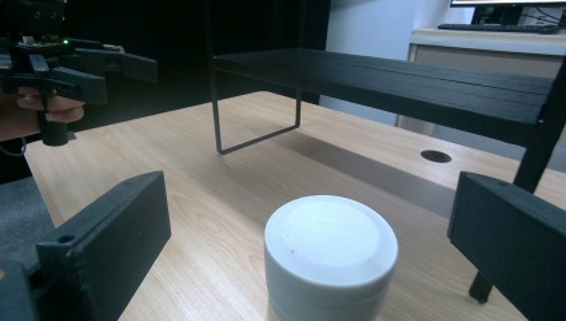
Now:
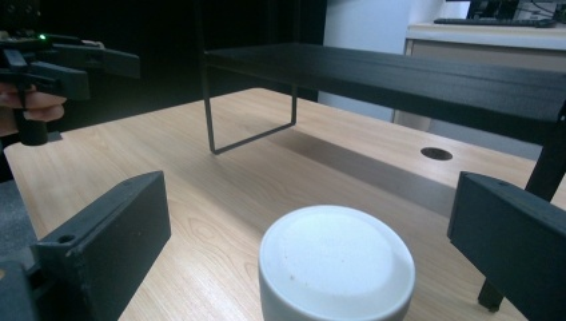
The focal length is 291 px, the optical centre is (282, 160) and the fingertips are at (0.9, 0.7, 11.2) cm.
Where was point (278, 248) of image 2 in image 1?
[281, 228]
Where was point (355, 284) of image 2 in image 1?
[346, 257]
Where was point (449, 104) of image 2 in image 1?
[440, 108]
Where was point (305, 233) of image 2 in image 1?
[304, 216]
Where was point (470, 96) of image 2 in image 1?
[461, 101]
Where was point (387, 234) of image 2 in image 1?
[377, 220]
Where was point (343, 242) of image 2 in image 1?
[337, 225]
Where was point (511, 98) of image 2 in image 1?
[499, 102]
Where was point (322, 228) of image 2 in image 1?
[318, 212]
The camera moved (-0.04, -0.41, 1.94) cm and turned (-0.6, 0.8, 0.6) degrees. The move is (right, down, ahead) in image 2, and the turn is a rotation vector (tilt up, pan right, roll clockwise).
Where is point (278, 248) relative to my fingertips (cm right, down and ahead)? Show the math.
Match in image 1: (281, 228)
Lens distortion: small
Without the rotation = (281, 228) rotated by (0.6, -0.8, -0.6) degrees = (278, 225)
Disparity in y = 225 − 248 = -23 px
Pixels from centre = 225 − 160 = 65 px
Depth = (focal length × move down − pixels from centre × move ahead) / disparity = (291 × (-0.41) − 65 × 1.94) / (-23) = (-119.31 − 126.1) / (-23) = -245.41 / (-23) = 10.7 cm
Right of the camera = (x − centre x) × depth / focal length = (278 − 282) × 10.7 / 291 = -0.1 cm
Down from the camera = (y − centre y) × depth / focal length = (248 − 160) × 10.7 / 291 = 3.2 cm
From the fingertips = (right, down, depth) − fingertips = (-0.1, 3.2, 10.7) − (0.9, 0.7, 11.2) = (-1.0, 2.5, -0.5) cm
If I closed now, would that point be between the fingertips? no
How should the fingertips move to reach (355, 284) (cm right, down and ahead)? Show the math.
Match in image 1: (346, 257)
Lens distortion: small
Without the rotation = (346, 257) rotated by (0.6, -0.8, -0.6) degrees = (343, 253)
Disparity in y = 253 − 284 = -31 px
Pixels from centre = 253 − 160 = 93 px
Depth = (focal length × move down − pixels from centre × move ahead) / disparity = (291 × (-0.41) − 93 × 1.94) / (-31) = (-119.31 − 180.42) / (-31) = -299.73 / (-31) = 9.7 cm
Right of the camera = (x − centre x) × depth / focal length = (355 − 282) × 9.7 / 291 = 2.4 cm
Down from the camera = (y − centre y) × depth / focal length = (284 − 160) × 9.7 / 291 = 4.1 cm
From the fingertips = (right, down, depth) − fingertips = (2.4, 4.1, 9.7) − (0.9, 0.7, 11.2) = (1.5, 3.4, -1.5) cm
If I closed now, would that point be between the fingertips? no
